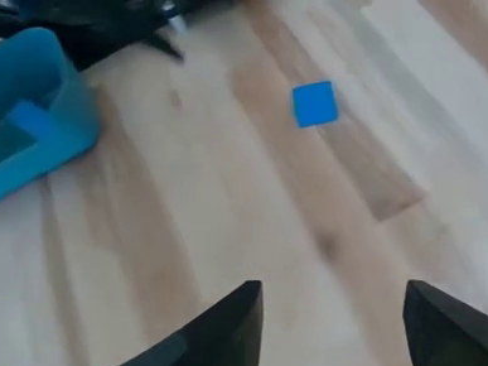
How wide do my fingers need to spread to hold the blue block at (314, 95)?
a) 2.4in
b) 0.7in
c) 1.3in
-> c)
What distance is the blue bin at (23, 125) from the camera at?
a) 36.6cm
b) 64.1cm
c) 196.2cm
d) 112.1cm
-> a)
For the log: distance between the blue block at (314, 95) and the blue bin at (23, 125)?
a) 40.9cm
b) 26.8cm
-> b)
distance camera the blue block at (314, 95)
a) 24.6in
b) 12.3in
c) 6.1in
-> b)
